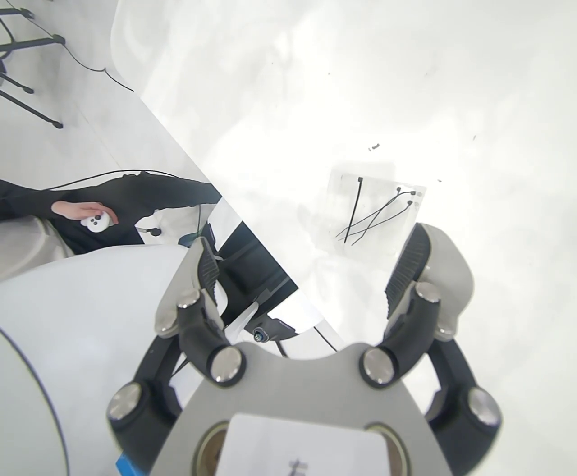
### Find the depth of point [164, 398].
That's 66 millimeters.

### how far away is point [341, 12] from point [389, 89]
Just about 99 millimeters.

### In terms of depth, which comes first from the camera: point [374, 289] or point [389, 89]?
Pretty sure it's point [389, 89].

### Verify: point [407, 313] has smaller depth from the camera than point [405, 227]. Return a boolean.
True

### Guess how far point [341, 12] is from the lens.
Point [341, 12] sits about 217 millimeters away.

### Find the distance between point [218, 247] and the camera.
Looks like 810 millimeters.

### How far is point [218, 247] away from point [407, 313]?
Best guess: 836 millimeters.

